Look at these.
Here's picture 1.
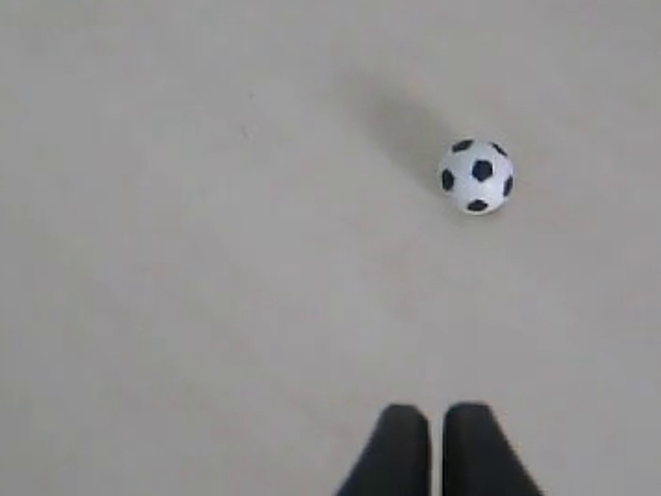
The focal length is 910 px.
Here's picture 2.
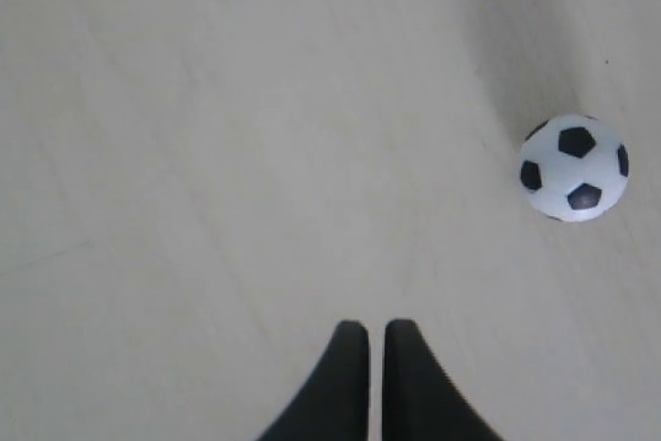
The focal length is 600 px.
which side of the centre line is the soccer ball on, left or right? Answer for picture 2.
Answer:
Right.
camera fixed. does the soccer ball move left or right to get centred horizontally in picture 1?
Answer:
Left.
